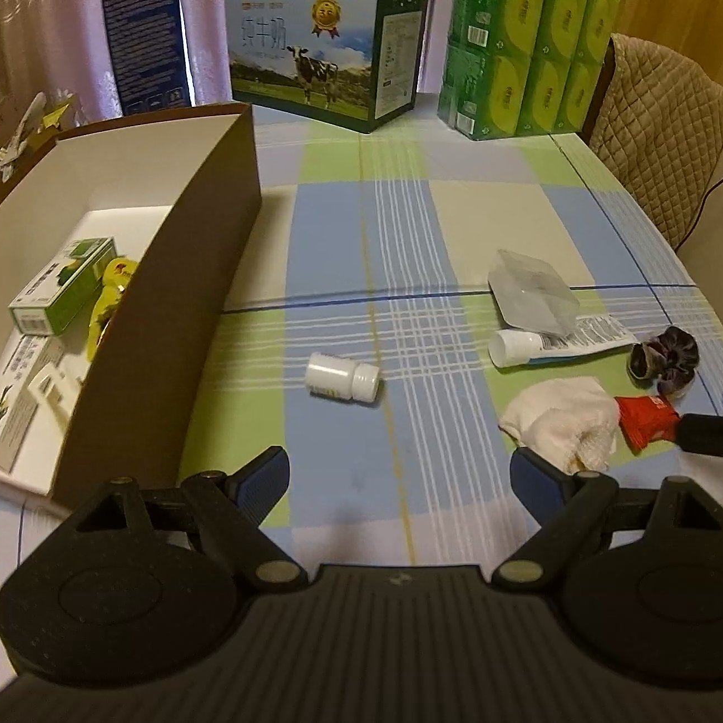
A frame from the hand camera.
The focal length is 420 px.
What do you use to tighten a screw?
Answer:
A screwdriver
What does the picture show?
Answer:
A black gripper faces a table with a checked cloth, holding a small white bottle, a tube, a crumpled white cloth, an open box on the left and packages at the back.
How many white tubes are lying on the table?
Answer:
One
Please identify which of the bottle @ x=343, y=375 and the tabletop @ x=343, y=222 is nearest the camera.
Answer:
Out of the bottle @ x=343, y=375 and the tabletop @ x=343, y=222, closest to the camera is the bottle.
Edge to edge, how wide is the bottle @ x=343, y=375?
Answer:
Measured across, the bottle @ x=343, y=375 comes to 1.1 inches.
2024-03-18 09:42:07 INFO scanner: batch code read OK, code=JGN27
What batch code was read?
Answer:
JGN27
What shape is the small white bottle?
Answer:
Cylindrical
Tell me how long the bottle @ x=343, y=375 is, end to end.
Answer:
The longest measurement of the bottle @ x=343, y=375 is around 1.9 inches.
